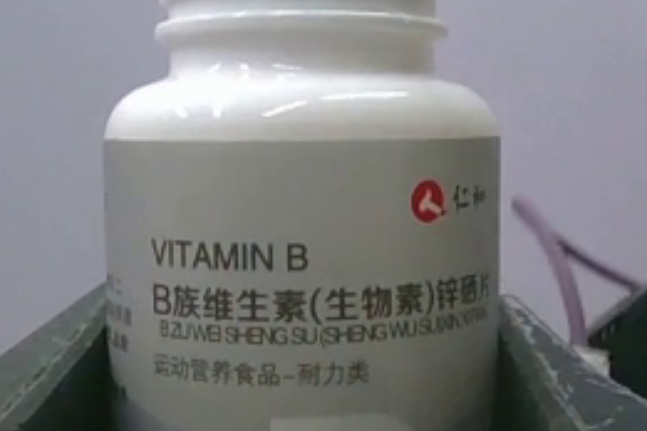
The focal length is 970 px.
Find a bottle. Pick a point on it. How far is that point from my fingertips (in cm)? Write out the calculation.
Where the fingertips would meet: at (311, 323), depth ≈ 14.8 cm
Bottle: at (303, 182), depth ≈ 10.4 cm
Forward = object depth - fingertip depth = 10.4 - 14.8 = -4.4 cm
Right of the fingertips ≈ 0.2 cm
Down from the fingertips ≈ -2.2 cm
Total distance = √(forward² + right² + down²) = √((-4.4)² + 0.2² + (-2.2)²) = 4.9 cm
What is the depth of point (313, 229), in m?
0.104
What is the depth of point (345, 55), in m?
0.113
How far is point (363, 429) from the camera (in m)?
0.106
